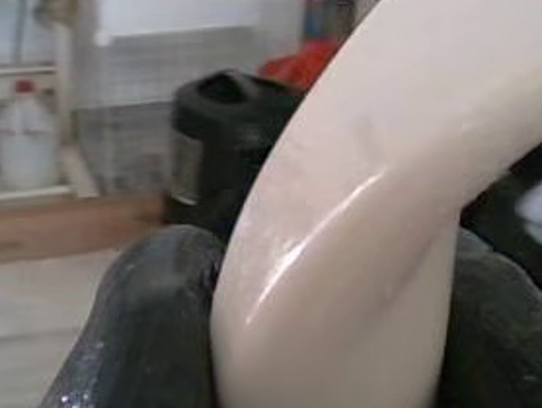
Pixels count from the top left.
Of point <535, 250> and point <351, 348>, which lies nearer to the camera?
point <351, 348>
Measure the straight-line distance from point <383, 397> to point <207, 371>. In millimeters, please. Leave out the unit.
15
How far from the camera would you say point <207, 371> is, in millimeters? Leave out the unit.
66
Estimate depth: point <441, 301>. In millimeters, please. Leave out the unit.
61
